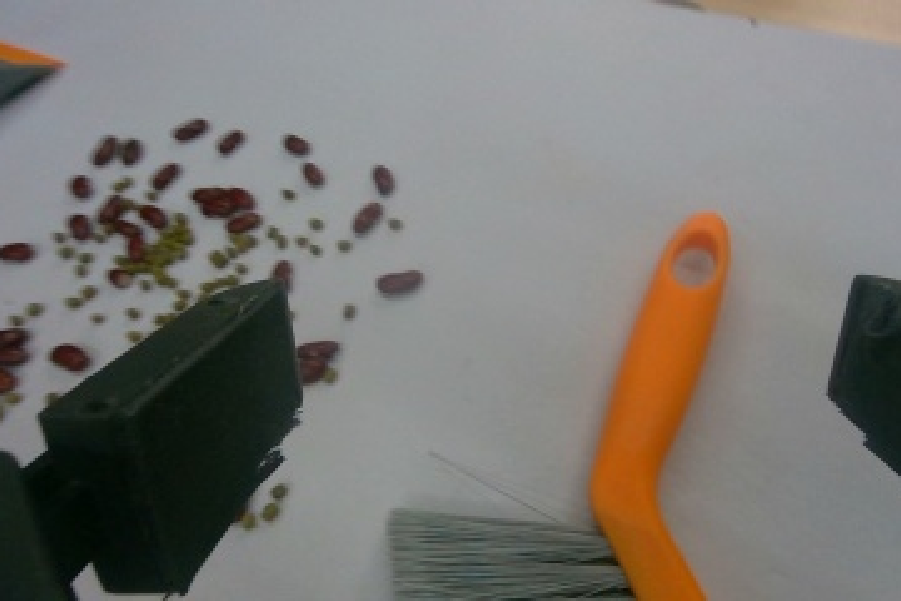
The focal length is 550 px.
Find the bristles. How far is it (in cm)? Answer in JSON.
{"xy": [509, 557], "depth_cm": 15.4}
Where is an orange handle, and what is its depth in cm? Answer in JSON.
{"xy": [659, 376], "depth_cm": 16.7}
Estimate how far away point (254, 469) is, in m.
0.075
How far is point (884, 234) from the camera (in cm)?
20.6
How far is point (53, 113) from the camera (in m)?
0.289
